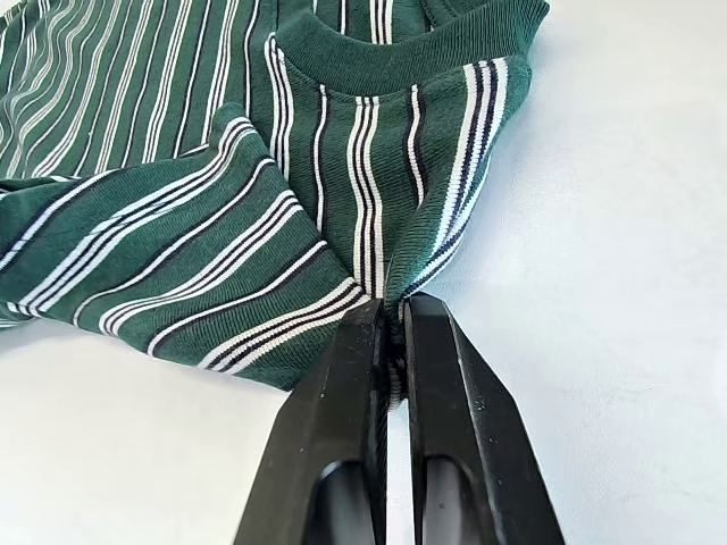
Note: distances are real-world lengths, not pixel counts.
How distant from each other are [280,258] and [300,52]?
0.10 m

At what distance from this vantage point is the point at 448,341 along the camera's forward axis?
0.07 metres

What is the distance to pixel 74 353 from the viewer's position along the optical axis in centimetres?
17.4

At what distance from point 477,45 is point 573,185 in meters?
0.06

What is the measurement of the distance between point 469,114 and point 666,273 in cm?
7.5

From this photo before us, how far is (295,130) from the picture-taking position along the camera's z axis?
0.489 ft

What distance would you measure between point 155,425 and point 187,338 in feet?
0.17

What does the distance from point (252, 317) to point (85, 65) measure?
0.27 meters

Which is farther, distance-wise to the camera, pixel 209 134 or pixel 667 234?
pixel 209 134

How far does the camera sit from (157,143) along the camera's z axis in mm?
185

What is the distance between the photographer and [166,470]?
140 mm

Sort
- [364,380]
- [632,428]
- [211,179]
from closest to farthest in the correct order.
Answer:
[364,380], [632,428], [211,179]

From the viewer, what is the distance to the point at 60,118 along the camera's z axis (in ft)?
0.77

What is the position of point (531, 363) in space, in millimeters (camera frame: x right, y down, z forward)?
(48, 23, 104)

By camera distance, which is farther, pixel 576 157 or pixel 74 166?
pixel 74 166

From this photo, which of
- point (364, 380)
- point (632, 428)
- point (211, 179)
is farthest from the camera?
point (211, 179)

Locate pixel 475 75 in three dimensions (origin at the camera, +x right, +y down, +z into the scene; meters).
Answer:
(0.033, -0.069, 0.110)

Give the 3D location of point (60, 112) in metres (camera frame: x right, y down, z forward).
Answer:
(-0.217, -0.123, 0.237)

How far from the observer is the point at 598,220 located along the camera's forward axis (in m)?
0.11

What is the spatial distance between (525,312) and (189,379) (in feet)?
0.45

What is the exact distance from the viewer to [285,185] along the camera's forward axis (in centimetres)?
13.7

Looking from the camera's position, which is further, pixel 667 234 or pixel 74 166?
pixel 74 166

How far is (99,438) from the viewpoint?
0.517 ft
